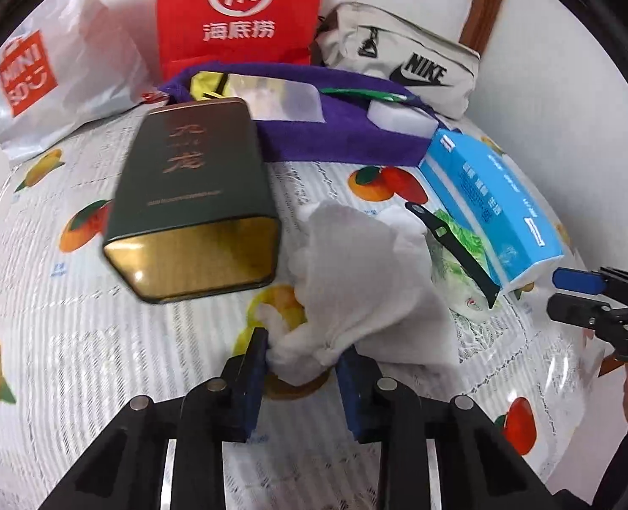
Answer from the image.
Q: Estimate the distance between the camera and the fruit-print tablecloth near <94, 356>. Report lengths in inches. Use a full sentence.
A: Looking through the camera, the fruit-print tablecloth near <94, 356> is about 3.9 in away.
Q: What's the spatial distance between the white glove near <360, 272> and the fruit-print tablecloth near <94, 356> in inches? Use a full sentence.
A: The fruit-print tablecloth near <94, 356> lies at a distance from the white glove near <360, 272> of about 5.9 in.
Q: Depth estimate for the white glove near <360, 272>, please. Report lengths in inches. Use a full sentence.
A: The scene depth at the white glove near <360, 272> is 3.8 in.
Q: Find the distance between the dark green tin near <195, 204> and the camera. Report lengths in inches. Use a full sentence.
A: The distance between the camera and the dark green tin near <195, 204> comes out to 3.6 in.
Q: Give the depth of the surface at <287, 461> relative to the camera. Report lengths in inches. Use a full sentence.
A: The surface at <287, 461> is at a depth of 3.7 in.
